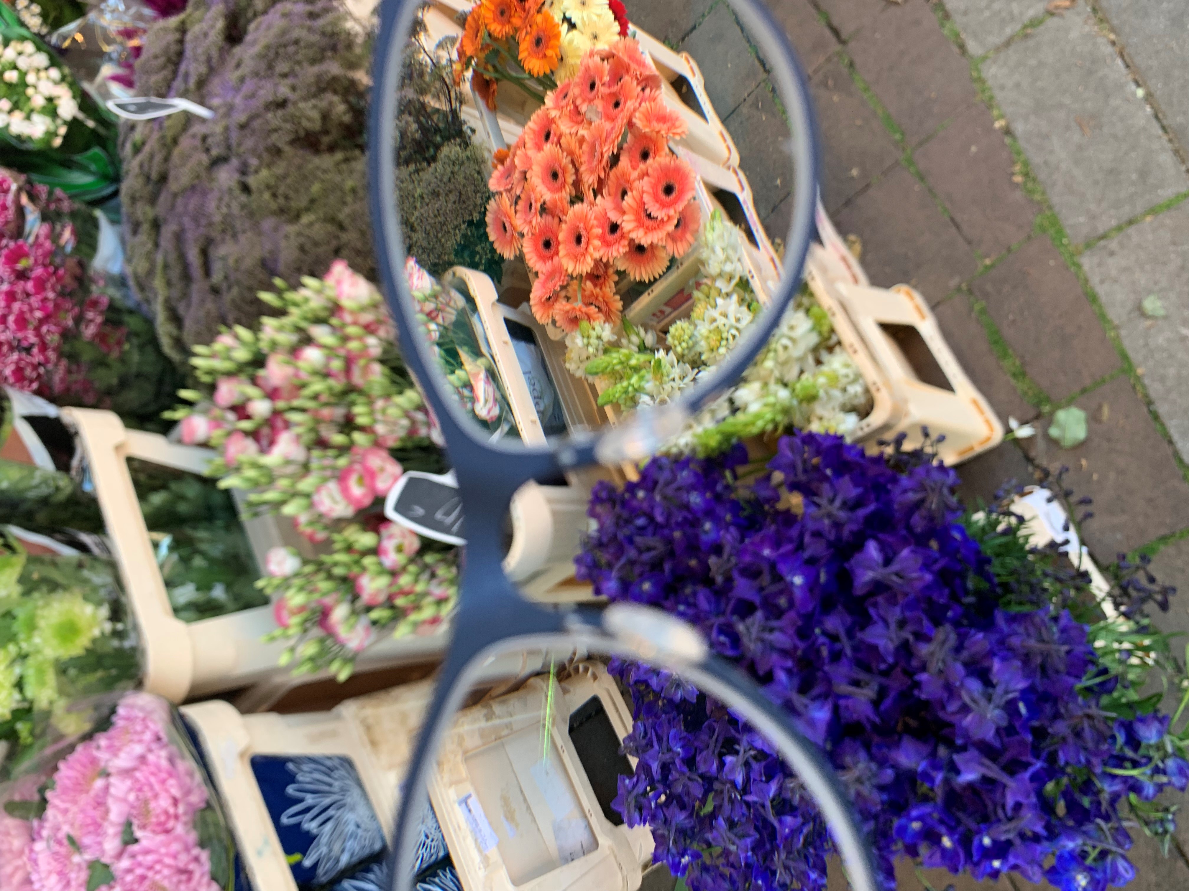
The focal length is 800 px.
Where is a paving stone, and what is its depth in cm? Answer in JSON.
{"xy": [1047, 320], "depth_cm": 142.3}
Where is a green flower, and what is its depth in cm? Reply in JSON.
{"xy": [65, 626], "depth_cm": 82.6}
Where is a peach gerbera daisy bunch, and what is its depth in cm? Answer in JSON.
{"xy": [595, 188], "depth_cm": 91.2}
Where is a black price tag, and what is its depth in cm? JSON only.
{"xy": [427, 506], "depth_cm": 74.9}
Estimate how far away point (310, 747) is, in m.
0.980
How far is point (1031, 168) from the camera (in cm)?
144.1
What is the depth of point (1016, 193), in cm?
144.7
